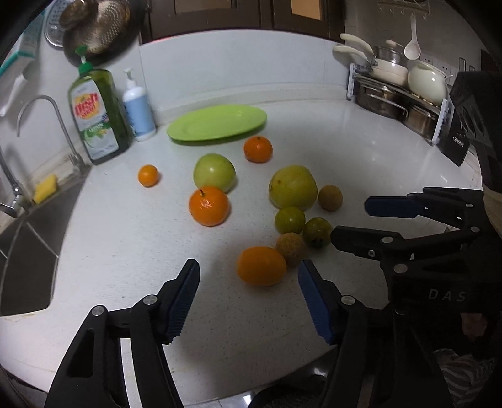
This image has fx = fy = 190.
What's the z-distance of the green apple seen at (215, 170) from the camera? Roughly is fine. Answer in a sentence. The depth is 8 inches.
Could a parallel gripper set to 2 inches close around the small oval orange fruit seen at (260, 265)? yes
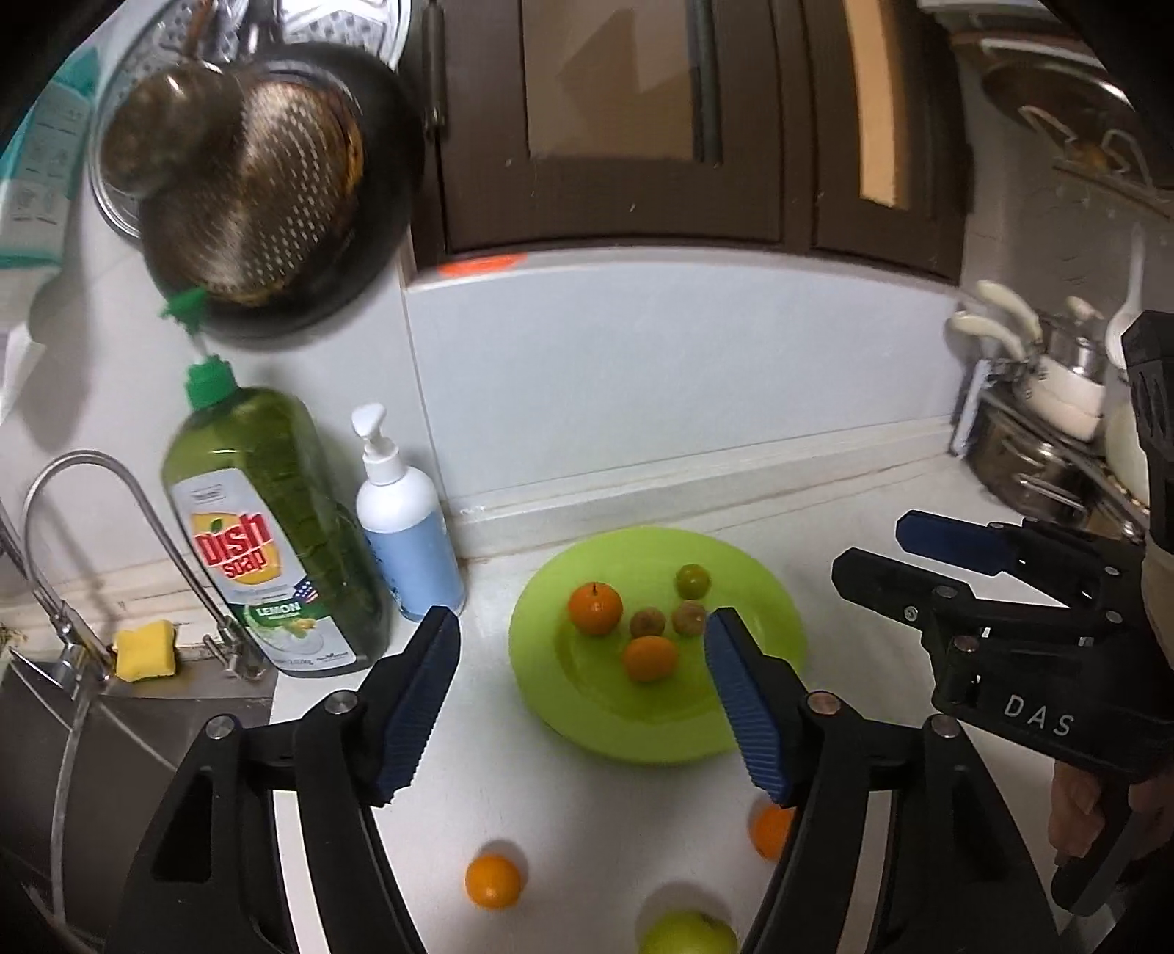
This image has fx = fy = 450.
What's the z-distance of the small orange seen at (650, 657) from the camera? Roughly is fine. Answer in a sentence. The depth is 11 inches.
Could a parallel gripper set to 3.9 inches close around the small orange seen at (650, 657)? yes
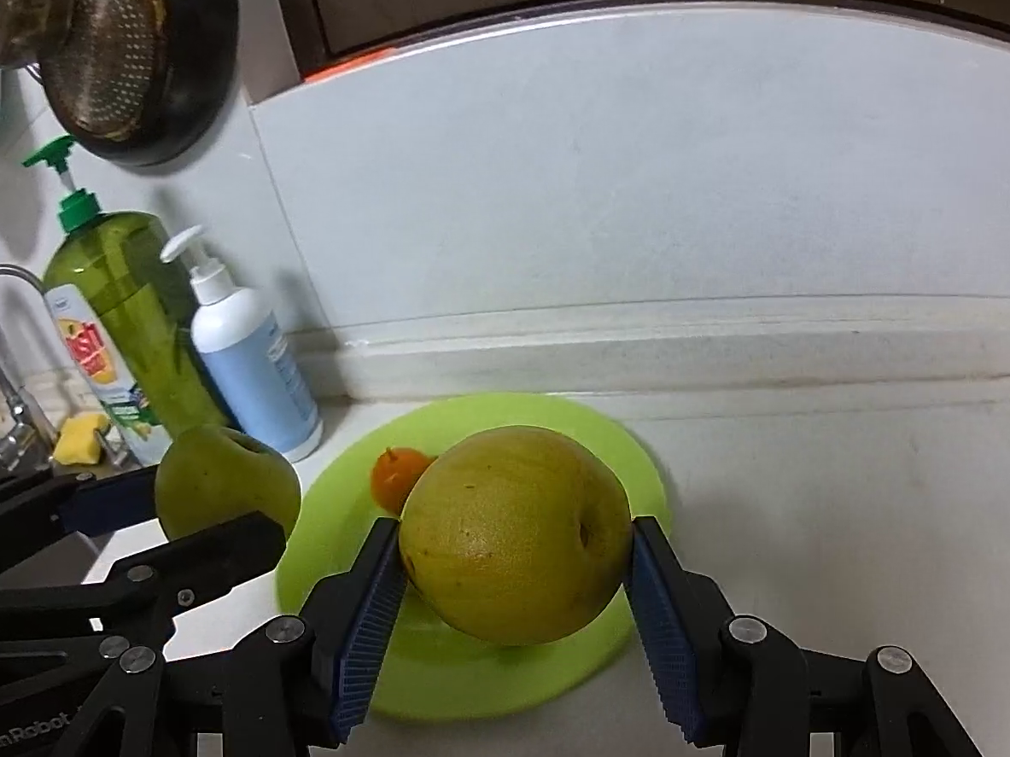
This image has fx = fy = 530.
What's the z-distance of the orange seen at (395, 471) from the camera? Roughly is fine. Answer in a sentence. The depth is 12 inches.
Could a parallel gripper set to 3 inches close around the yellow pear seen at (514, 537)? yes
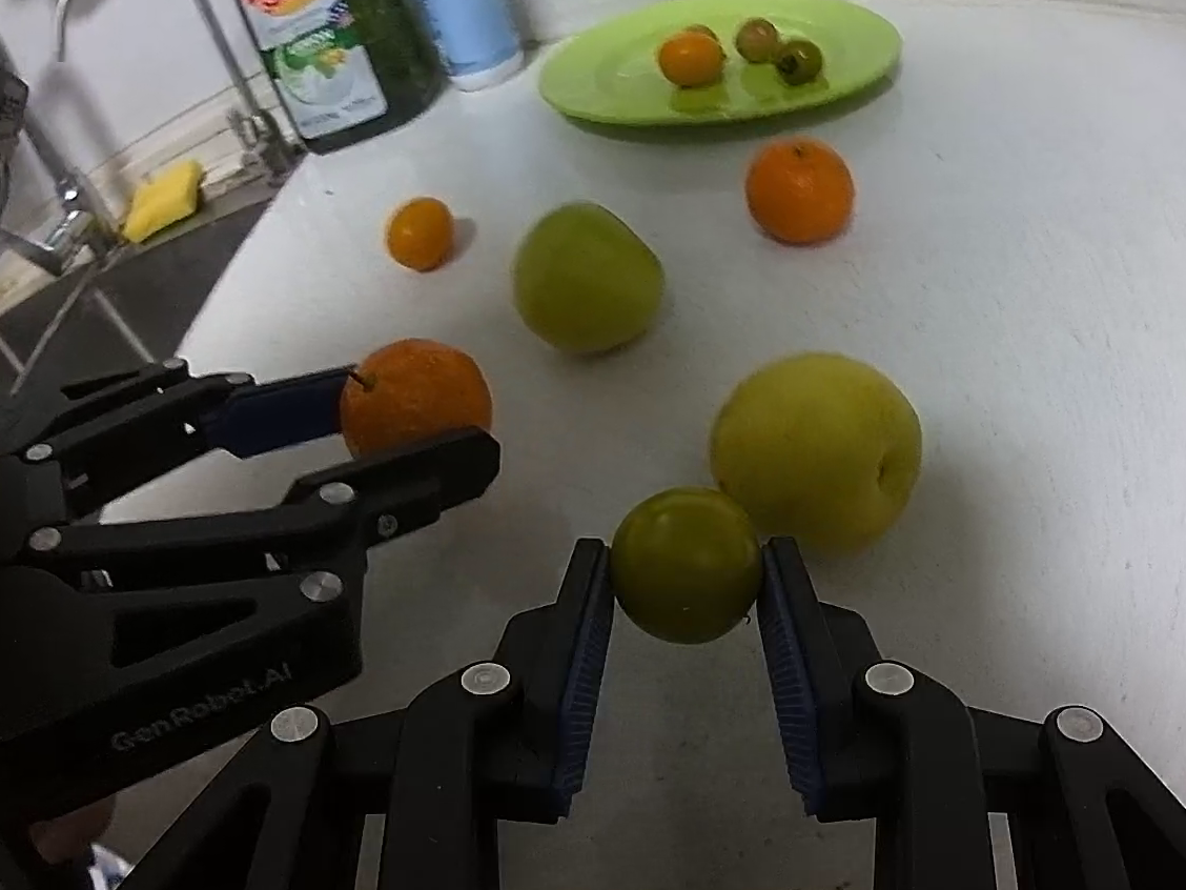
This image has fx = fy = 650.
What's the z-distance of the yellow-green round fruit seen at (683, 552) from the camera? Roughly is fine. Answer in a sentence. The depth is 4 inches.
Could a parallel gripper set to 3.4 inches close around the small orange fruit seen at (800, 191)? yes
